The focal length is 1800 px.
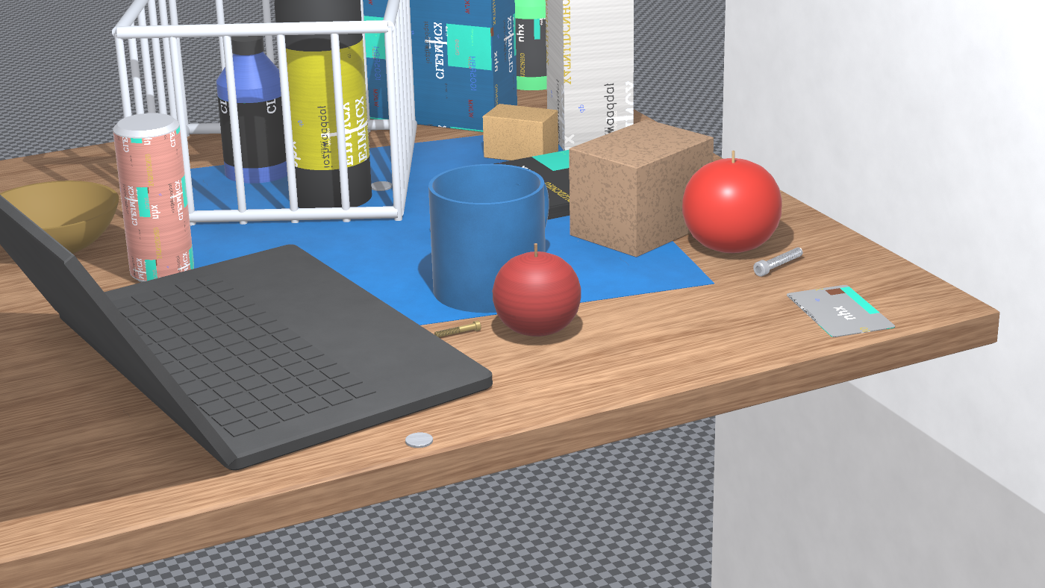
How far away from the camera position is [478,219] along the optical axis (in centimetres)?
139.5

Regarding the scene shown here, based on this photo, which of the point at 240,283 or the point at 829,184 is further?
the point at 829,184

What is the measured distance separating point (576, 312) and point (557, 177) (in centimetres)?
31.7

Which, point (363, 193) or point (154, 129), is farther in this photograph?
point (363, 193)

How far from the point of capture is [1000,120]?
1709mm

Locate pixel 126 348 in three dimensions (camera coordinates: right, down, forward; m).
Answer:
(-0.256, 0.035, 1.165)

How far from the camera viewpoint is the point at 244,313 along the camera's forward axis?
1.405 metres

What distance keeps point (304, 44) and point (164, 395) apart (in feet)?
1.574

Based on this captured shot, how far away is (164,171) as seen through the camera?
1.453m

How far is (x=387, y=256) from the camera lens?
5.045 feet

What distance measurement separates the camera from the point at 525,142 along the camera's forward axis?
68.36 inches

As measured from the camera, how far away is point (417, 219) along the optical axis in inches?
63.60

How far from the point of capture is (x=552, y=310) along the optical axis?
135.3 centimetres

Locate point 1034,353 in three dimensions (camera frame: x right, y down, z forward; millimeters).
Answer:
(492, 57, 1731)

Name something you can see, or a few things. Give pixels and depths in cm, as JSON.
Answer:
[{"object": "bolt", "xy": [776, 261], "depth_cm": 149.0}, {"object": "bottle", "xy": [254, 113], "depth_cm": 168.2}]

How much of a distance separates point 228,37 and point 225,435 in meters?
0.452

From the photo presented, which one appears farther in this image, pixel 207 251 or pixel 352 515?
pixel 352 515

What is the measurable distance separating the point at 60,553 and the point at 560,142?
0.799 m
